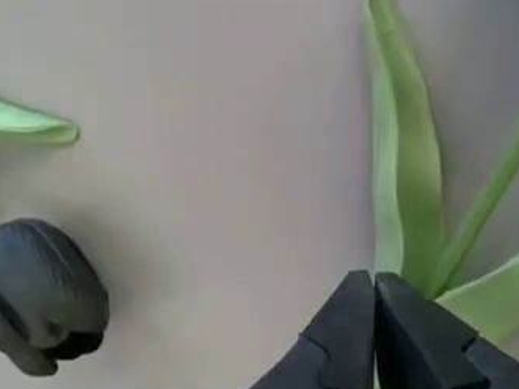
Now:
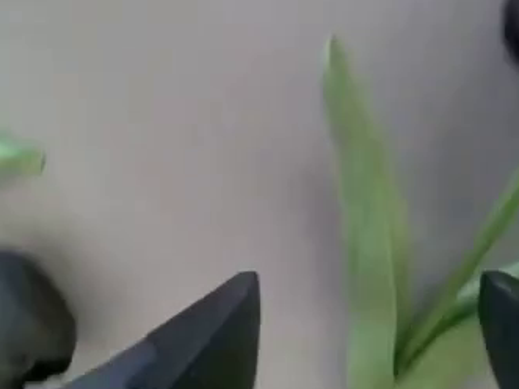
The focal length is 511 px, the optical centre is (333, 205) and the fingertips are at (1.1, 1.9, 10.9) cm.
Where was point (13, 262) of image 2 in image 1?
[46, 230]
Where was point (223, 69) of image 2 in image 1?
[259, 27]
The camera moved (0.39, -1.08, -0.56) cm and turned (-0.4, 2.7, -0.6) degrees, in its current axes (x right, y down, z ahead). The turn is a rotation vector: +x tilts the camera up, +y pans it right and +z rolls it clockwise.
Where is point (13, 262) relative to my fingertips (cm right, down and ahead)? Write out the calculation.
Match in image 1: (46, 230)
Lens distortion: small
Corrected for the turn = (46, 230) rotated by (0.4, -2.7, 0.6) degrees = (13, 224)
Shift in y = 224 - 262 = -38 px
Pixels from centre = 224 - 205 = 19 px
Depth = (focal length * move down - pixels from centre * move ahead) / shift = (511 * (-1.08) - 19 * (-0.56)) / (-38) = (-551.88 - (-10.64)) / (-38) = -541.24 / (-38) = 14.2 cm
Right of the camera = (x - centre x) * depth / focal length = (13 - 333) * 14.2 / 511 = -8.9 cm
Down from the camera = (y - centre y) * depth / focal length = (262 - 205) * 14.2 / 511 = 1.6 cm
Offset = (right, down, depth) - fingertips = (-8.9, 1.6, 14.2) - (1.1, 1.9, 10.9) = (-10.0, -0.3, 3.3) cm
If I closed now, would that point be between the fingertips? no
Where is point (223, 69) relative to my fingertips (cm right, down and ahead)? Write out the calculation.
Match in image 1: (259, 27)
Lens distortion: small
Corrected for the turn = (259, 27) rotated by (0.4, -2.7, 0.6) degrees = (236, 21)
Shift in y = 21 - 69 = -48 px
Pixels from centre = 21 - 205 = -184 px
Depth = (focal length * move down - pixels from centre * move ahead) / shift = (511 * (-1.08) - (-184) * (-0.56)) / (-48) = (-551.88 - 103.04) / (-48) = -654.92 / (-48) = 13.6 cm
Right of the camera = (x - centre x) * depth / focal length = (223 - 333) * 13.6 / 511 = -2.9 cm
Down from the camera = (y - centre y) * depth / focal length = (69 - 205) * 13.6 / 511 = -3.6 cm
Offset = (right, down, depth) - fingertips = (-2.9, -3.6, 13.6) - (1.1, 1.9, 10.9) = (-4.0, -5.5, 2.7) cm
If I closed now, would that point be between the fingertips? no
